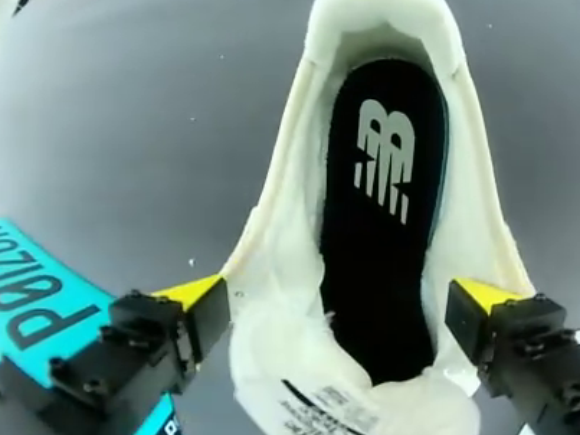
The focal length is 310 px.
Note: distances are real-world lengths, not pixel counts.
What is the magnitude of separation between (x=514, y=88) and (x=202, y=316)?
21.5 centimetres

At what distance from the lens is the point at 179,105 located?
21.2cm

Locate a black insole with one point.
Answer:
(384, 212)

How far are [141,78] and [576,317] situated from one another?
41.8 cm

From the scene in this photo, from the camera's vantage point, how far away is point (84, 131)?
9.87 inches

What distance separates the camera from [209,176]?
21.3 centimetres

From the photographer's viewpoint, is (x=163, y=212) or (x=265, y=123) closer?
(x=265, y=123)

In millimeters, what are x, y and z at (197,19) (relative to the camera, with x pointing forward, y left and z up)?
(199, 81, 154)

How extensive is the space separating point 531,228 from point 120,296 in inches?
13.99

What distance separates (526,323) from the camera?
0.057m

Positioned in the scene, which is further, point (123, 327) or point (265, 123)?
point (265, 123)

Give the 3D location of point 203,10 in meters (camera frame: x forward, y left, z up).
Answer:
(0.196, 0.076, 0.161)

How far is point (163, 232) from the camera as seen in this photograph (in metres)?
0.233

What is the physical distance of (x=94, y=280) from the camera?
0.899ft

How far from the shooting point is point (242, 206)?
20.9cm

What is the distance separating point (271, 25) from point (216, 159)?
0.104 metres

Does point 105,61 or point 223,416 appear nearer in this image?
point 105,61

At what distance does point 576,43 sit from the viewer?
0.393 feet
